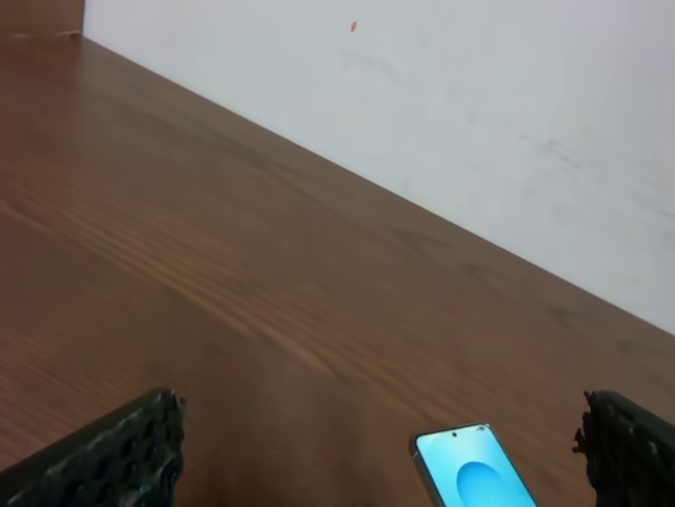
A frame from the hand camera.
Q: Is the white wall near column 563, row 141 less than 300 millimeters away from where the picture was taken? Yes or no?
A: No.
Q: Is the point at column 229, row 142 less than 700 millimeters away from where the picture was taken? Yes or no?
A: Yes.
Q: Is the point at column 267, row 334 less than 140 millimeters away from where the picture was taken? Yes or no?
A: No.
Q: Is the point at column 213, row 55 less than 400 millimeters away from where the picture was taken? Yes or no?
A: No.
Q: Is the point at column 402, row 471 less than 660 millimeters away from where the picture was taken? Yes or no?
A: Yes.
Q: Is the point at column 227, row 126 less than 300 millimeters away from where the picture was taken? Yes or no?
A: No.
